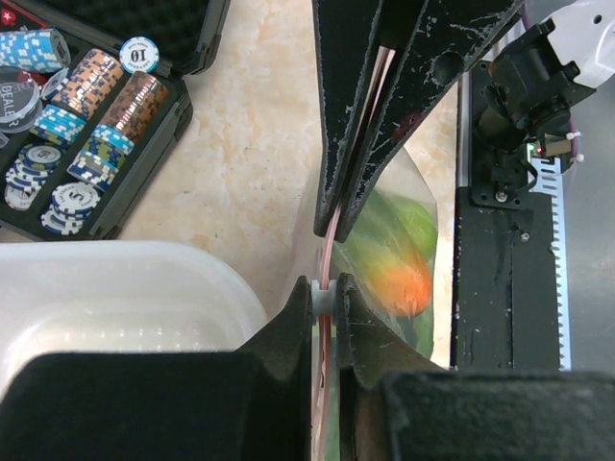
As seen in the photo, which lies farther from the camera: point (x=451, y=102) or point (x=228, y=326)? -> Between point (x=451, y=102) and point (x=228, y=326), the greater distance from the camera belongs to point (x=451, y=102).
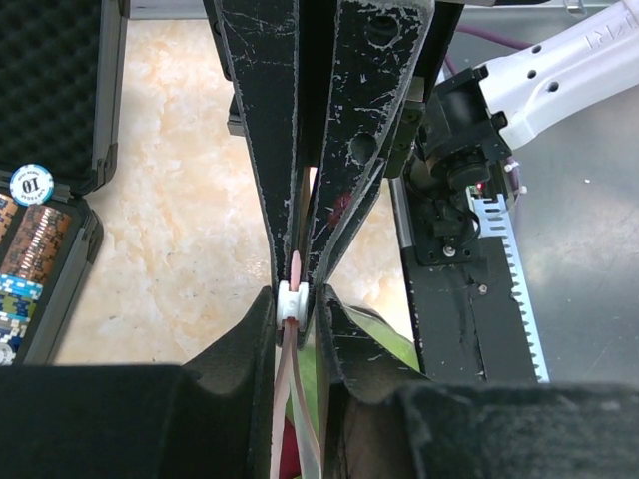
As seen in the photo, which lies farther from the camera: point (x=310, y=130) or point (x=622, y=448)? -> Between point (x=310, y=130) and point (x=622, y=448), the greater distance from the camera belongs to point (x=310, y=130).
